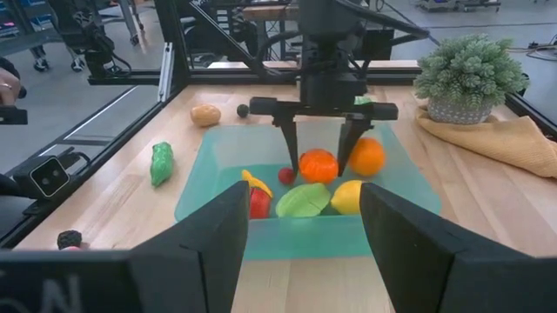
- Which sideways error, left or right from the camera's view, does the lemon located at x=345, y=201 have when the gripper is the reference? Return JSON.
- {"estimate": "right"}
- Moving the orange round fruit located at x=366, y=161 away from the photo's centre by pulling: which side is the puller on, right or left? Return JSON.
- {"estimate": "right"}
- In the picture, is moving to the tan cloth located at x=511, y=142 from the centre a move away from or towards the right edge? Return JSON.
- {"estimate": "towards"}
